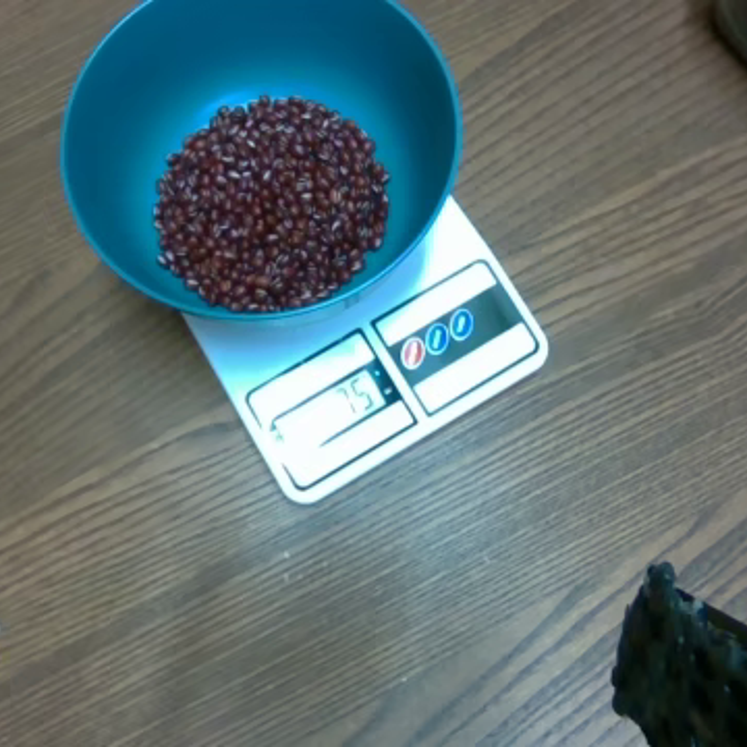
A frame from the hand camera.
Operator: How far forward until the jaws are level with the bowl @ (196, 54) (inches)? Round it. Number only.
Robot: 12
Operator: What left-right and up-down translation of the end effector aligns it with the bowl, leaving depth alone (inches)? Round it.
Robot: left 2 and up 3
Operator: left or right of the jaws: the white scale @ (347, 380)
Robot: right
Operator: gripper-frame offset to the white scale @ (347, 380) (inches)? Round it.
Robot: right 1, down 3 and forward 9
